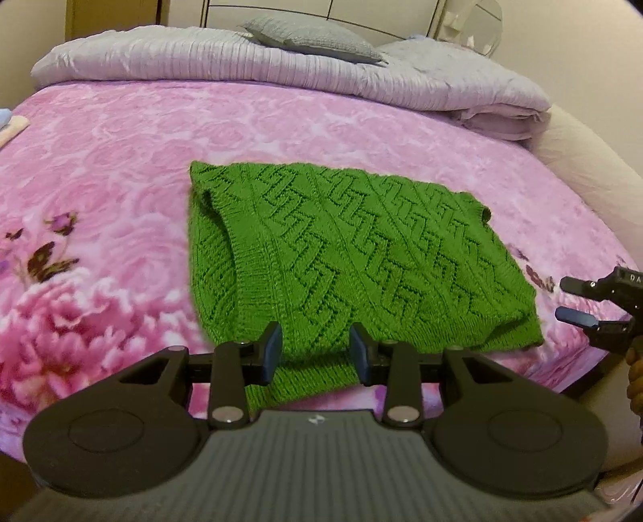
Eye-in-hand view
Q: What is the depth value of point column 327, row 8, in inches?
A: around 56.5 inches
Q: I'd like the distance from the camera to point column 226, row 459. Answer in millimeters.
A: around 46 millimeters
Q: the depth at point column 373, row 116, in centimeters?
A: around 70.6 centimeters
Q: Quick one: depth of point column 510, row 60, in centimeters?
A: around 112.7 centimeters
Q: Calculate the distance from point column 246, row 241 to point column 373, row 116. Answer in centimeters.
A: around 60.8 centimeters
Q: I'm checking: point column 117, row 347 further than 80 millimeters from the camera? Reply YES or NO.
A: YES
